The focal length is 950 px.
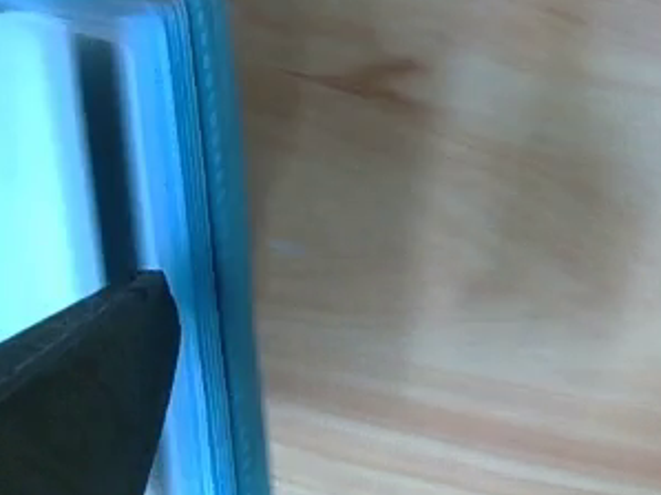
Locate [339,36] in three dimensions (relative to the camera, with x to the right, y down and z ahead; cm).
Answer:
(0.2, -4.5, 20.1)

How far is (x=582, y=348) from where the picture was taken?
0.720 feet

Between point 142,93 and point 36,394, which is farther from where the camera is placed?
point 142,93

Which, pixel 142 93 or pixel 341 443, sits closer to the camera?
pixel 142 93

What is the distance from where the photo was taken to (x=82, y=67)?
0.163 m

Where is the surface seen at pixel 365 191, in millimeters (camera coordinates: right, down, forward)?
(9, -13, 212)

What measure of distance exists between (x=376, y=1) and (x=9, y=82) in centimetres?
7.6

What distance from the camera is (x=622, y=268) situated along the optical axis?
212 millimetres

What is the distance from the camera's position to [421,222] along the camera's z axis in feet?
0.698

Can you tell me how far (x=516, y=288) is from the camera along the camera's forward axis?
0.708 ft

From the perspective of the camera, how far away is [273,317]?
223 millimetres

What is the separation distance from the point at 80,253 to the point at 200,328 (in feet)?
0.080

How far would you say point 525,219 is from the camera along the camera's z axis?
8.30 inches

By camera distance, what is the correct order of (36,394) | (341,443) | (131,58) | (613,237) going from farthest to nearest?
(341,443), (613,237), (131,58), (36,394)

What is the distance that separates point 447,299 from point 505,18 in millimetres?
65

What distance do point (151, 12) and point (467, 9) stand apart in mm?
70

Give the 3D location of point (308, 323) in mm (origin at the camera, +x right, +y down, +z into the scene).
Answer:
(-4, 17, 223)

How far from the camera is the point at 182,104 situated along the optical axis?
16.6cm

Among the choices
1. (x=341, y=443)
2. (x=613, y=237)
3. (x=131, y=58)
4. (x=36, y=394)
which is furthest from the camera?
(x=341, y=443)

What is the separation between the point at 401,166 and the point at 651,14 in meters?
0.064

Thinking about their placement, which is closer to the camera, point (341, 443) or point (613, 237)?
point (613, 237)

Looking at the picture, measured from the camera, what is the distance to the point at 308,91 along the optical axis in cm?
20.6
